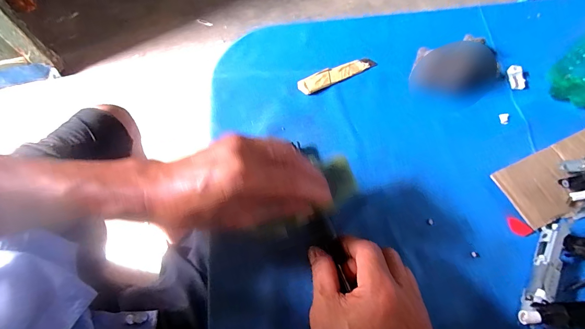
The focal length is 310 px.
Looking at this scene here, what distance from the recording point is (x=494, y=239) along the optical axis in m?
0.31

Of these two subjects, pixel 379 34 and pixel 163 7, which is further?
pixel 163 7

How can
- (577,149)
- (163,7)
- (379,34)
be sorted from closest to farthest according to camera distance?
(577,149) → (379,34) → (163,7)

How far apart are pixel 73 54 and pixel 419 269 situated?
4.942 feet

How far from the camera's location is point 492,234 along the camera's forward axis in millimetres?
315

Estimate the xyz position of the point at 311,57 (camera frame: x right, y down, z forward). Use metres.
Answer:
(0.025, -0.142, 0.416)

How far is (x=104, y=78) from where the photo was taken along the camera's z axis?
1.30 meters

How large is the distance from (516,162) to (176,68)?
1.29m

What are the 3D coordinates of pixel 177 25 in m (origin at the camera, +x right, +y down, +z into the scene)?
(-0.497, -0.604, 1.357)

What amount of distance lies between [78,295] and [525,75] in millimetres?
607

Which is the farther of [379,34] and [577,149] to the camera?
[379,34]

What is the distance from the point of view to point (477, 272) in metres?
0.30

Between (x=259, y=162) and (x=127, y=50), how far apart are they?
131.1 cm

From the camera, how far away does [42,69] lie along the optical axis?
1163mm

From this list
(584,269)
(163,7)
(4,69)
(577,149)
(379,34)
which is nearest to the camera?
(584,269)

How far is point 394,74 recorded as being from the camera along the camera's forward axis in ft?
1.34

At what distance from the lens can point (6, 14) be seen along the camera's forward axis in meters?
1.01

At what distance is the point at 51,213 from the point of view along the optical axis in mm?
257

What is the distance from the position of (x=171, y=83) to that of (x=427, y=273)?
51.89 inches

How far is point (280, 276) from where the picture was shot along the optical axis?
0.30 meters

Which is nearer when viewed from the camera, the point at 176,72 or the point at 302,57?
the point at 302,57

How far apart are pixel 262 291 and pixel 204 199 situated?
4.95 inches

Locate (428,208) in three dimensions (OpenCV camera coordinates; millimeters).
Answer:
(142, 46, 328)
